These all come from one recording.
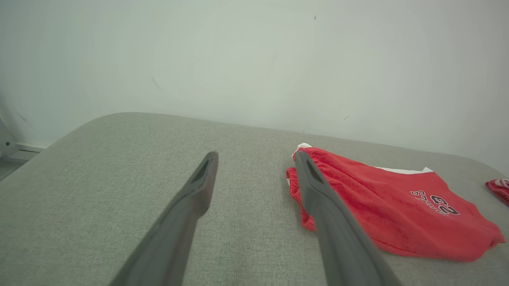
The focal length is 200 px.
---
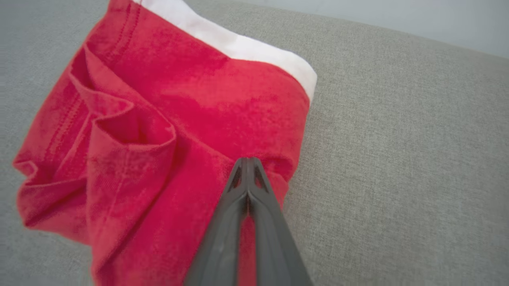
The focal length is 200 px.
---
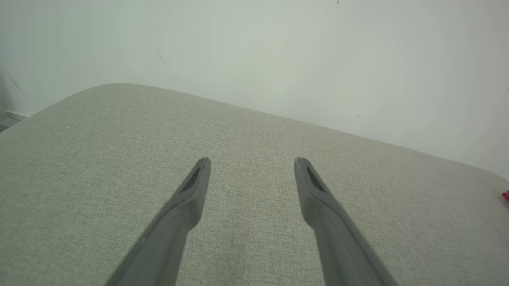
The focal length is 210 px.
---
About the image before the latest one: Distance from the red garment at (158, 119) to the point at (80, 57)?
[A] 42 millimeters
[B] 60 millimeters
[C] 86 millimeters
[B]
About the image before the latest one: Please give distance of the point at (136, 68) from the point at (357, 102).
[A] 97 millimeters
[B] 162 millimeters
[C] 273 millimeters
[B]
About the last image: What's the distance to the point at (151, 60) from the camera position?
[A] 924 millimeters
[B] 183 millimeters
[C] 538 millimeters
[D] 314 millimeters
[C]
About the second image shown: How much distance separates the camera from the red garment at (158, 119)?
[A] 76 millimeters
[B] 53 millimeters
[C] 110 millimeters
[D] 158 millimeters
[C]
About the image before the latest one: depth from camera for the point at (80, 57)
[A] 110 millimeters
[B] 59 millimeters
[A]
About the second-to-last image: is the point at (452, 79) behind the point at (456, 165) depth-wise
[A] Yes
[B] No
[A]
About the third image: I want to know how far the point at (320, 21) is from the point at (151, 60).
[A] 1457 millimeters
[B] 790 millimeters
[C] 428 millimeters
[C]
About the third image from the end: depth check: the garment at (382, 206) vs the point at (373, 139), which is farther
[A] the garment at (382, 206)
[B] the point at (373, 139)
[B]
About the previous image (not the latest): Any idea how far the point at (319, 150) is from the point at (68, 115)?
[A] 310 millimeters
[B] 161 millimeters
[B]
